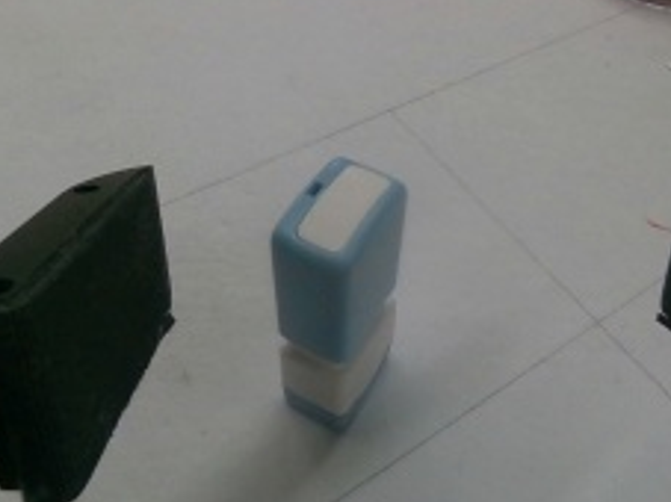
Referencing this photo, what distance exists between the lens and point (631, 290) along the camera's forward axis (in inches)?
6.52

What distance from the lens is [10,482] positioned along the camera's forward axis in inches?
2.98

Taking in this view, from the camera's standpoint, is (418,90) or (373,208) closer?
(373,208)

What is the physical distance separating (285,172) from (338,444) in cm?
8.1

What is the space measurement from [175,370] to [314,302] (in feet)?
0.190

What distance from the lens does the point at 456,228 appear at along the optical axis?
176 millimetres

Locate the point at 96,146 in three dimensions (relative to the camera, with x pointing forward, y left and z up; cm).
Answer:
(19.0, 6.9, 3.0)

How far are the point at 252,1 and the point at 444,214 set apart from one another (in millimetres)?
115

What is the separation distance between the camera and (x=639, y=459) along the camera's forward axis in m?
0.139

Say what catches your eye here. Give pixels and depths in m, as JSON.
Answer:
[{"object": "small blue-and-white stamp", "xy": [338, 293], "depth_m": 0.101}]

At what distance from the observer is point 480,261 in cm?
17.0

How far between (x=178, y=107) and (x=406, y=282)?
0.299 feet

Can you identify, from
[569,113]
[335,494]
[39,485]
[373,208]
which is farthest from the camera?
[569,113]

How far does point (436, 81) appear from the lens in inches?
8.37

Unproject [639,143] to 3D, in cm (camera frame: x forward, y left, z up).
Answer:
(19.9, -9.7, 3.4)

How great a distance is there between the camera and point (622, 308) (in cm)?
16.2

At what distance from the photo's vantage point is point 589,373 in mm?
151

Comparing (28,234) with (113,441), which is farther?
(113,441)
